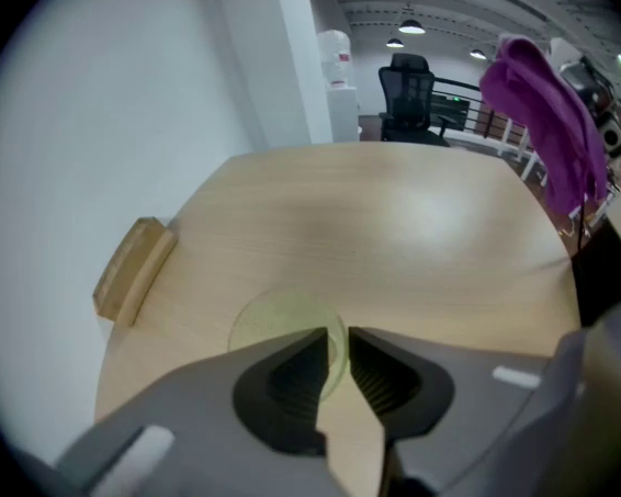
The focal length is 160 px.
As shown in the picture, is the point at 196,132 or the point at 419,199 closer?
the point at 419,199

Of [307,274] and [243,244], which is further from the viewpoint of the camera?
[243,244]

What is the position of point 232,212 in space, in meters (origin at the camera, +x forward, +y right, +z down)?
(0.325, -0.163, -0.074)

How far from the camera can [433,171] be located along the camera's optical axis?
29.9 cm

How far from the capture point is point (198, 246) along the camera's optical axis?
0.28 meters

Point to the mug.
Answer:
(278, 322)

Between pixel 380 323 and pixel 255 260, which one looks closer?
pixel 380 323

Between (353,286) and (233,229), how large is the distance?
0.23 metres

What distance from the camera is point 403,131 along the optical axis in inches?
40.56

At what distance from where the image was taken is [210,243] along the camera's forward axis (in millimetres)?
282

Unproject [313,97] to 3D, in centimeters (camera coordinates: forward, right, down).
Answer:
(65.2, -0.5, -75.8)

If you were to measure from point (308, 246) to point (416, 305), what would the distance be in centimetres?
16.0

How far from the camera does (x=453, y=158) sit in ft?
1.07

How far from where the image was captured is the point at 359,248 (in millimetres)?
219

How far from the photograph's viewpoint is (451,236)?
0.20m

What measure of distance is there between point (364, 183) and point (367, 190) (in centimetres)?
2.3

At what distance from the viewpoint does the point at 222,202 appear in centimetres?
35.9

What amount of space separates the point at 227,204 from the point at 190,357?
0.30m
